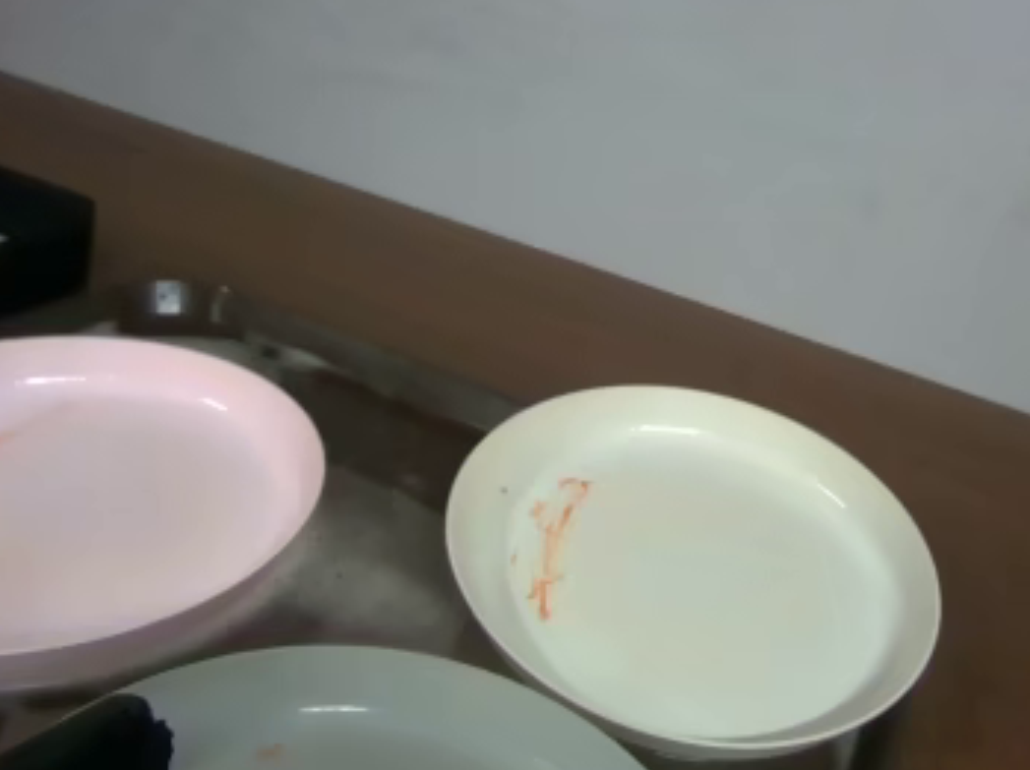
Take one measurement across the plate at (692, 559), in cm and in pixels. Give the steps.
Actual size ≈ 18.5 cm
Opposite edges: (486, 440), (898, 695)
Size in the image = √((898 - 486)² + (695 - 440)²) = 485 px
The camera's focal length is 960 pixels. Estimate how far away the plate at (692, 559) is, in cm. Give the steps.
Distance = focal length · actual size / size in the image = 960 · 18.5 / 485 = 36.6 cm
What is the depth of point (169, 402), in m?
0.411
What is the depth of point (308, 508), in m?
0.352
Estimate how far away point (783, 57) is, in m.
0.569
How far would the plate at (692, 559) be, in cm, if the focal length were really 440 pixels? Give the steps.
Distance = focal length · actual size / size in the image = 440 · 18.5 / 485 = 16.8 cm
